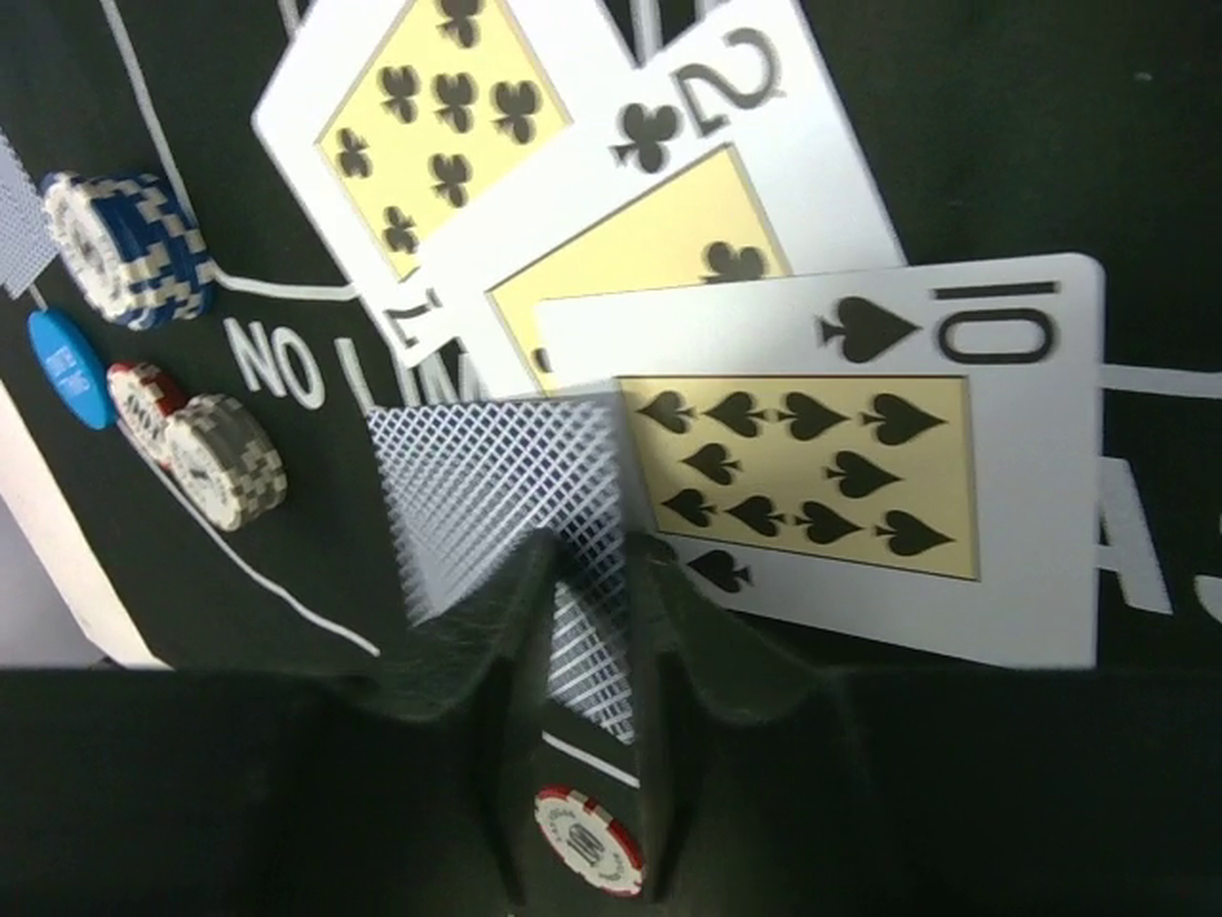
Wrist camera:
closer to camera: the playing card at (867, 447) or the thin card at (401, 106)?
playing card
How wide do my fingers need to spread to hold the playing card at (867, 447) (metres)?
0.071
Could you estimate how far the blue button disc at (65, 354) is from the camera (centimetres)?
28.7
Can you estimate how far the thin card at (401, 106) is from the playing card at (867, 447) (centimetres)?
10.0
